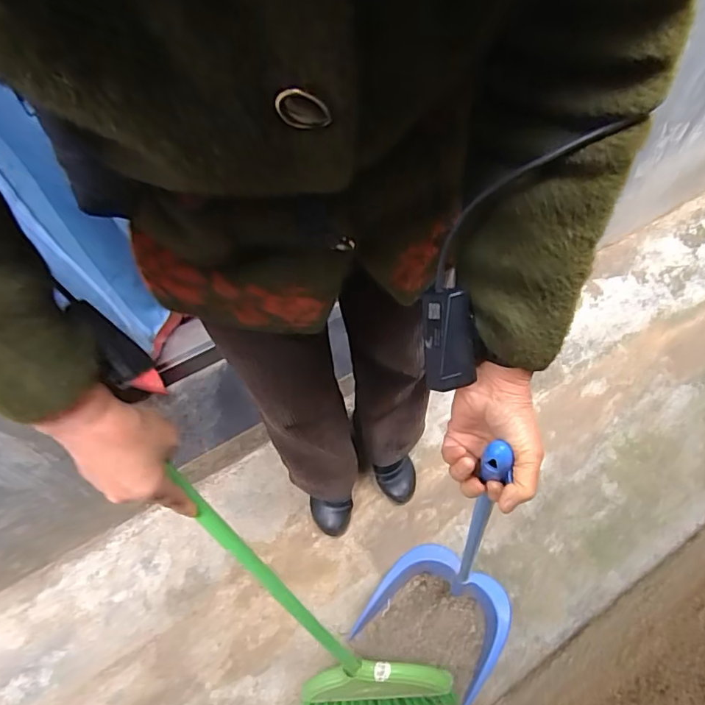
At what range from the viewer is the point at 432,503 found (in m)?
1.058

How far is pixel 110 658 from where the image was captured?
939 millimetres

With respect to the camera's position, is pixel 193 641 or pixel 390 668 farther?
pixel 193 641

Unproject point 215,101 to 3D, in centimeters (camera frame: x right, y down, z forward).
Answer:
(-5.6, -10.5, 23.6)

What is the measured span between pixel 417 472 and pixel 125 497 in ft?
2.533

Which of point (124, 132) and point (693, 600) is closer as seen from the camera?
point (124, 132)

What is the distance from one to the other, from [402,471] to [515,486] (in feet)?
2.361

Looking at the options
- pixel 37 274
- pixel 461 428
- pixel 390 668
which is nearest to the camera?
pixel 37 274

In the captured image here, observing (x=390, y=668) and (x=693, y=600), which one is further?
(x=390, y=668)

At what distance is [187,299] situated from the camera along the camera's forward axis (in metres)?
0.548

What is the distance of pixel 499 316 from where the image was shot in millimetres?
341

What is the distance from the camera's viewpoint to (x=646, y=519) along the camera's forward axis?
3.203 ft

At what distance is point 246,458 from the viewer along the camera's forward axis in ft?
3.629

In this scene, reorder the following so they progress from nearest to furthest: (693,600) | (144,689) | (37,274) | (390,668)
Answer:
(37,274), (693,600), (390,668), (144,689)

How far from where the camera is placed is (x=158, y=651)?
939 mm

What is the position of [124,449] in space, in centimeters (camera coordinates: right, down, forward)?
(-16.9, 7.6, 40.1)

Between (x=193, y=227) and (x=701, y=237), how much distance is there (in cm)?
147.9

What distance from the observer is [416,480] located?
3.558ft

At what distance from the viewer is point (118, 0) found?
20.1 cm

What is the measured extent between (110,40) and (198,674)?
3.308 ft

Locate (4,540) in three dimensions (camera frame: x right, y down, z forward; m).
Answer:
(-0.581, 0.324, 0.906)

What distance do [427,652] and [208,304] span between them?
727mm

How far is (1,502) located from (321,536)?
0.536m
